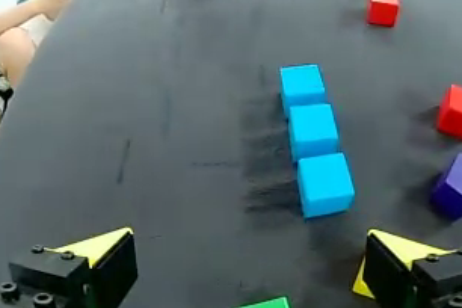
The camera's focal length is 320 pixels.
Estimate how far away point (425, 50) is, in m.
0.29
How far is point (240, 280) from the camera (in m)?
0.18
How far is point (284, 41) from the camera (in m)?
0.31
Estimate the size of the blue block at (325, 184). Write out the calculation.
Actual size ≈ 3.8 cm
Edge pixels: (320, 155), (330, 213)
Apparent size = √((330 − 320)² + (213 − 155)²) = 59 px
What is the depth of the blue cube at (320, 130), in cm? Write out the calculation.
Actual size ≈ 3.2 cm
Edge pixels: (290, 134), (337, 129)
Apparent size = √((337 − 290)² + (134 − 129)²) = 47 px
Depth = focal length × actual size / apparent size = 320 × 3.2 / 47 = 21.8 cm
